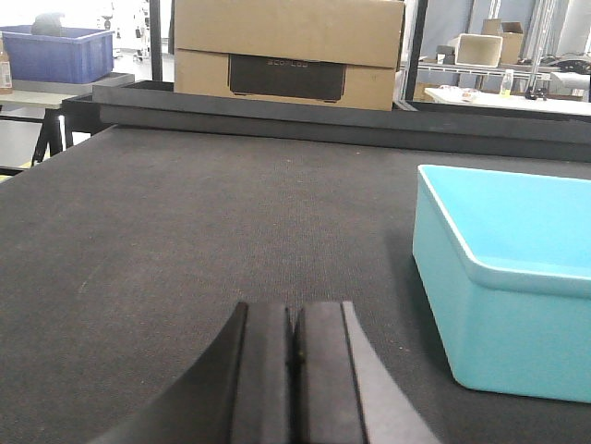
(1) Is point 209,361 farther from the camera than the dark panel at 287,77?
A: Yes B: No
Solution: B
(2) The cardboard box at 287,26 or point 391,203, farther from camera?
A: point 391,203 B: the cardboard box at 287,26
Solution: B
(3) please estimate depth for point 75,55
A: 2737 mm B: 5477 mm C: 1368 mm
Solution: C
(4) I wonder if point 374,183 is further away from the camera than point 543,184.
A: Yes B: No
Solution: A
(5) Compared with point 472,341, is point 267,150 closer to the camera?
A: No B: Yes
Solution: A
